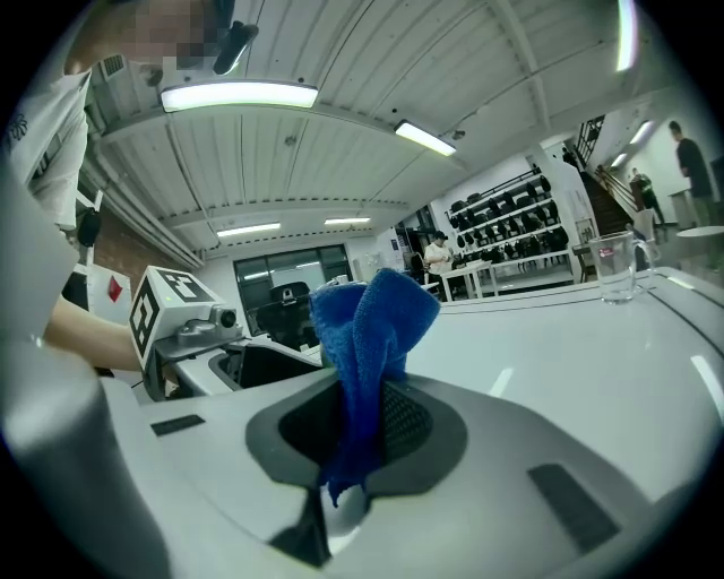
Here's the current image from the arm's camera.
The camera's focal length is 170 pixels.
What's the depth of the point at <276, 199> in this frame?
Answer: 2.733 metres or so.
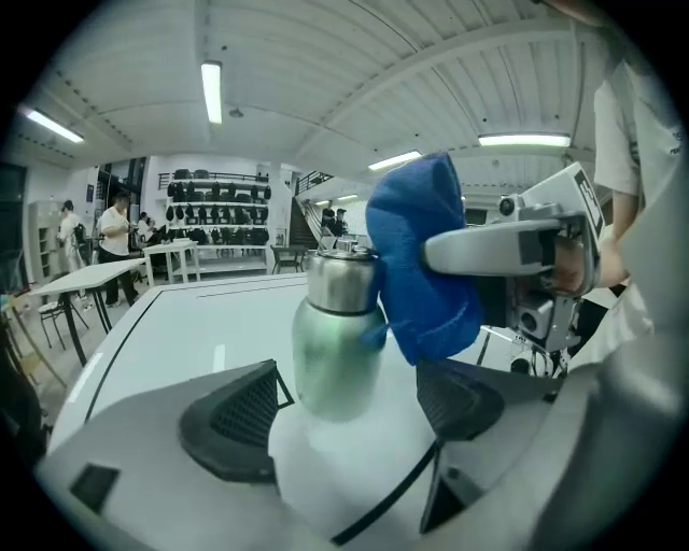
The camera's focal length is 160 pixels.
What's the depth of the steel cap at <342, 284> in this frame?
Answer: 0.093 metres or so.
